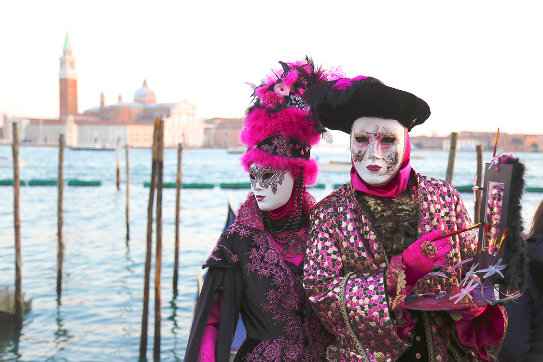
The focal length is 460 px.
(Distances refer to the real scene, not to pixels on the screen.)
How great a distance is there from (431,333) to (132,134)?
258 ft

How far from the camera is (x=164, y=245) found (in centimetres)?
1116

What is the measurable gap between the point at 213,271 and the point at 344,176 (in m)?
32.2

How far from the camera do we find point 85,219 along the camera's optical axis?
48.8 feet

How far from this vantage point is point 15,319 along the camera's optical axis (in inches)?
235

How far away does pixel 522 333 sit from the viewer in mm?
1928

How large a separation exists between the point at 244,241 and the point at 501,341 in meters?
0.93

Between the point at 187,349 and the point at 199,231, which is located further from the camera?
the point at 199,231

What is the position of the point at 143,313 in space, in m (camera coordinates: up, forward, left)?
(-1.49, 5.20, 1.44)

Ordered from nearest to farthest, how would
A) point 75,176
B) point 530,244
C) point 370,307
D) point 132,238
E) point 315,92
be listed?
1. point 370,307
2. point 315,92
3. point 530,244
4. point 132,238
5. point 75,176

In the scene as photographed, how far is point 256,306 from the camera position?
175cm

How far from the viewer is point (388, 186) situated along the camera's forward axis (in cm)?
161

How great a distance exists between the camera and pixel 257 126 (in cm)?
182

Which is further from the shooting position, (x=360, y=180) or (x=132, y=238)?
(x=132, y=238)

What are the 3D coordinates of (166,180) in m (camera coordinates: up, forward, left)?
(0.05, 31.66, 7.17)

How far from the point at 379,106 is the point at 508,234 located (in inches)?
21.9

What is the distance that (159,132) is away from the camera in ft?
21.7

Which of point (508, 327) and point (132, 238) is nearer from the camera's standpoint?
point (508, 327)

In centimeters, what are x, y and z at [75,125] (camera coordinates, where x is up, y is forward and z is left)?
(934, 7819, 3312)

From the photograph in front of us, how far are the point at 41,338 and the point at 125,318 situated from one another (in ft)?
3.55

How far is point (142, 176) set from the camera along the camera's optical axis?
3238 centimetres

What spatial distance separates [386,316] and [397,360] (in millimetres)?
269

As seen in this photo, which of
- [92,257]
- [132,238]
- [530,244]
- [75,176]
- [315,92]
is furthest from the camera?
[75,176]
